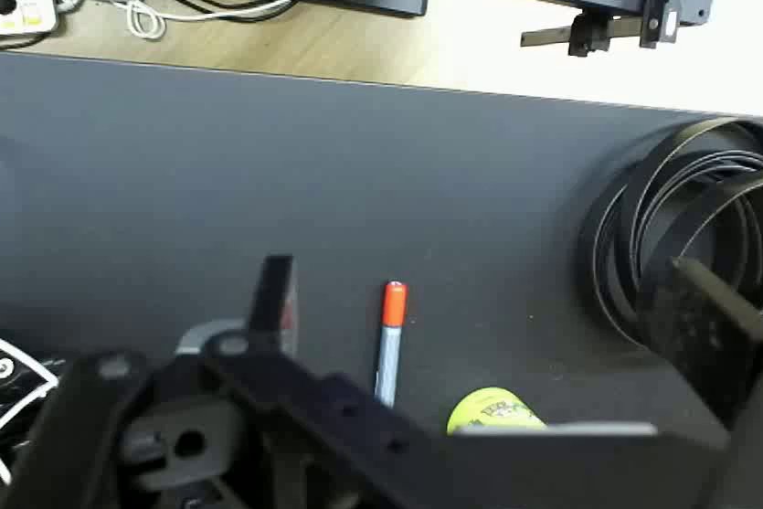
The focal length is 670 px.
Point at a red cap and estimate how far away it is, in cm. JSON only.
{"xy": [393, 290], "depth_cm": 60.3}
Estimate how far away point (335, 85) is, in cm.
56.1
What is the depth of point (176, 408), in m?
0.11
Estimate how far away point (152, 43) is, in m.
1.28
